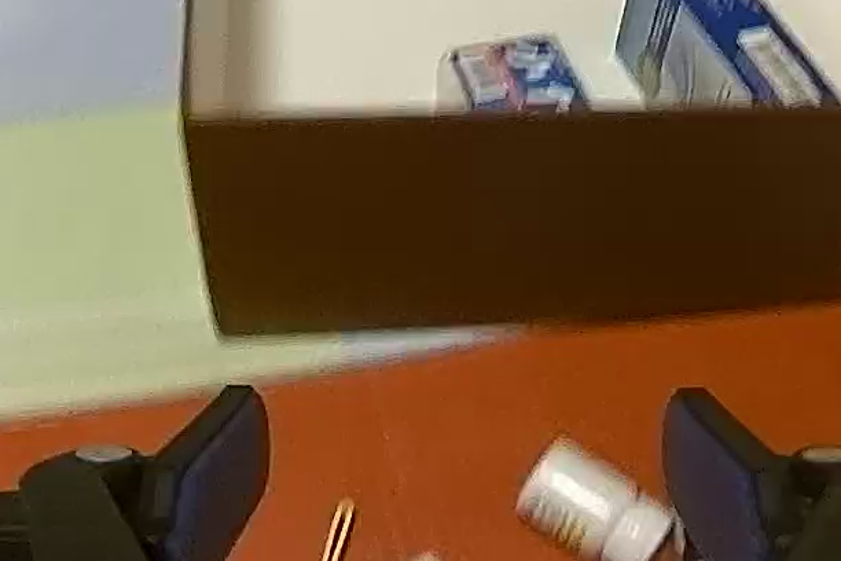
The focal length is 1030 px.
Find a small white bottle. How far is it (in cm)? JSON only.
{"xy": [588, 503], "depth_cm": 31.4}
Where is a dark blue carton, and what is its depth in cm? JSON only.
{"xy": [716, 43], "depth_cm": 40.2}
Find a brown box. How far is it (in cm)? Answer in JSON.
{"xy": [634, 222], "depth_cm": 33.8}
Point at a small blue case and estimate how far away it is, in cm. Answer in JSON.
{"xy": [517, 77], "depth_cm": 42.3}
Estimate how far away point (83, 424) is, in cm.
33.6
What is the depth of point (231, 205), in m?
0.303
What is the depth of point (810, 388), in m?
0.379
